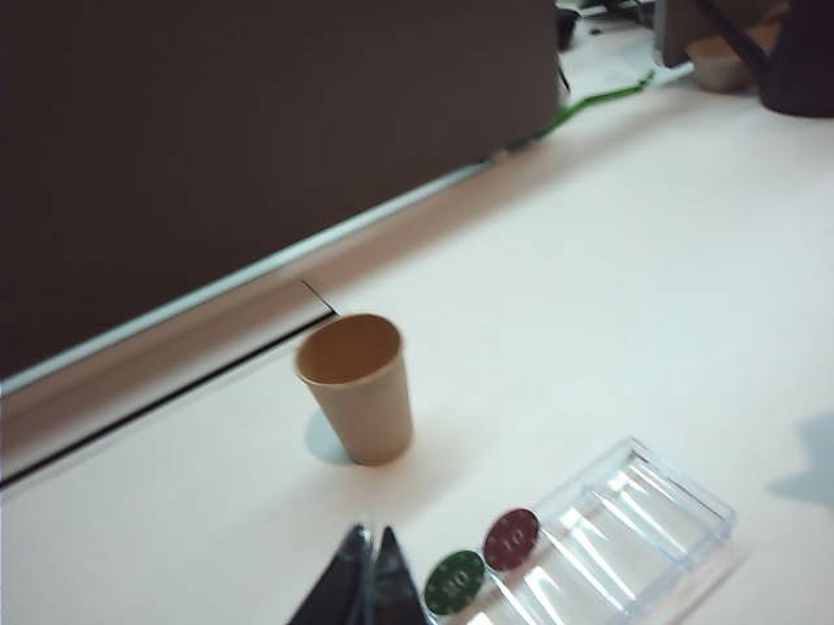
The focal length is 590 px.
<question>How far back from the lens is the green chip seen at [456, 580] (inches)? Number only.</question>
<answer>12.6</answer>
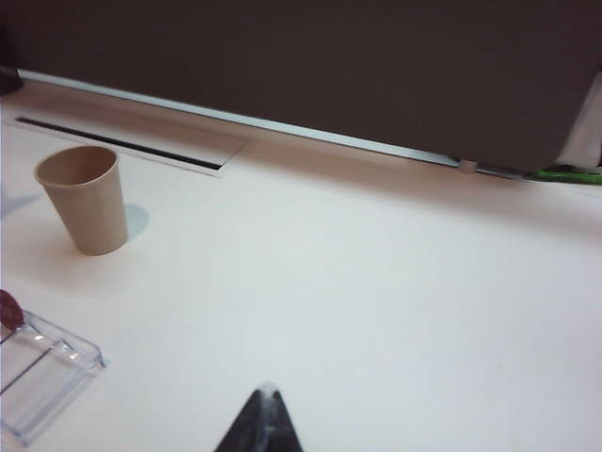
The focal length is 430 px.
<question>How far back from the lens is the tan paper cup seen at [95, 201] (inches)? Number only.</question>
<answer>16.2</answer>
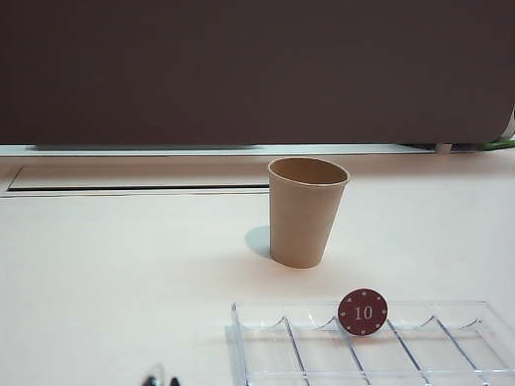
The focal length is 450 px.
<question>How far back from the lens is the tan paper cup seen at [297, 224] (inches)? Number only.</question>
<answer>16.6</answer>
